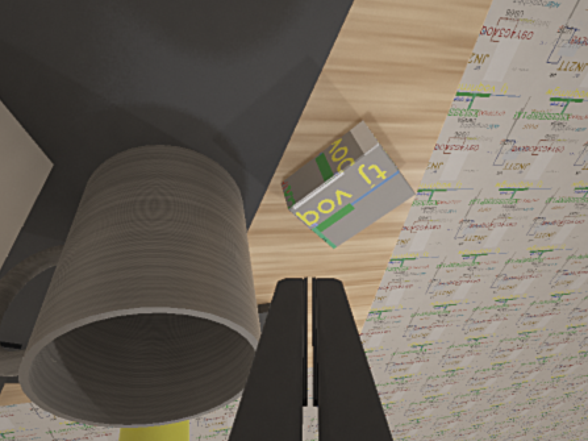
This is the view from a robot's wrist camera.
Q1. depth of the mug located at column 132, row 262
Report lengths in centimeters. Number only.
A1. 14.4

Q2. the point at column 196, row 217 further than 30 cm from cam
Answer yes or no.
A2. no

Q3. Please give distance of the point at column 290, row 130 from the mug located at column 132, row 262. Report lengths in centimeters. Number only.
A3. 11.4

